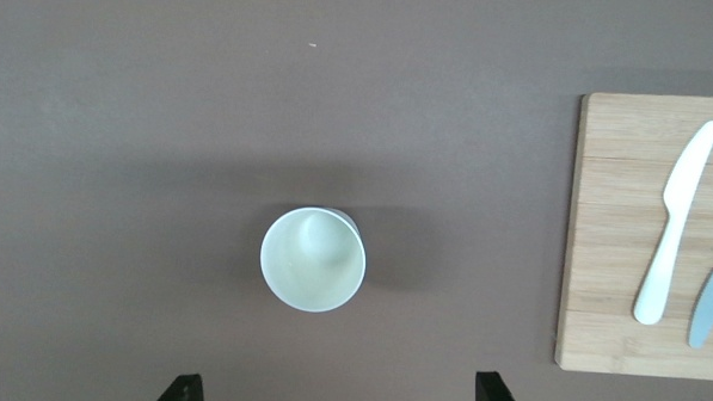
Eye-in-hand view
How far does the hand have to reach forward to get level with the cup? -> 9.7 inches
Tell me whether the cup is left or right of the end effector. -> left
